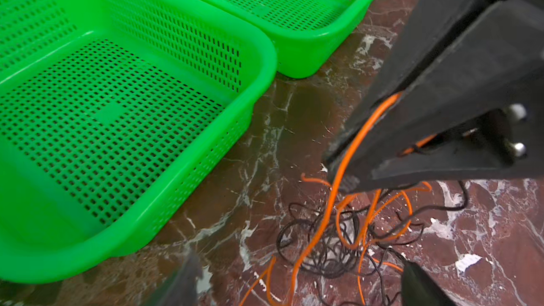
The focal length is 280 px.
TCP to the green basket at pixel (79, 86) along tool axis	28.8 centimeters
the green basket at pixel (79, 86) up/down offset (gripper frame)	4.6 centimeters down
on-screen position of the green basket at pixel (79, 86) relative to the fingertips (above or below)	above
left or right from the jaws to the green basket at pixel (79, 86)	left
